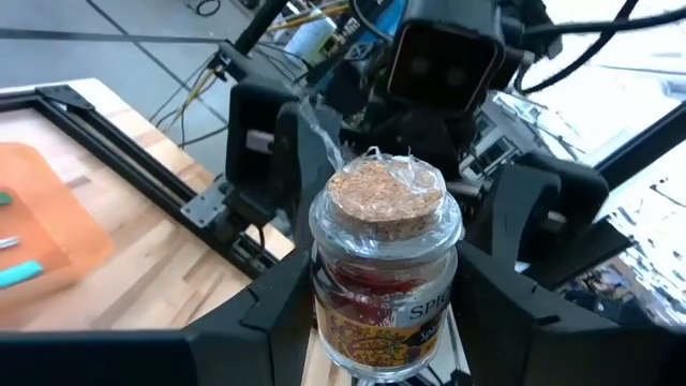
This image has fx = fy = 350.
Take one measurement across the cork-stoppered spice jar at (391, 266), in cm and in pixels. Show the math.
Real size ≈ 3.7 cm
Opposite edges: (314, 271), (457, 263)
Size in pixels = √((457 − 314)² + (271 − 263)²) = 143 px
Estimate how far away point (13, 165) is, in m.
0.446
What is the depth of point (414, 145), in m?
0.180
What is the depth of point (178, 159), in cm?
72.7
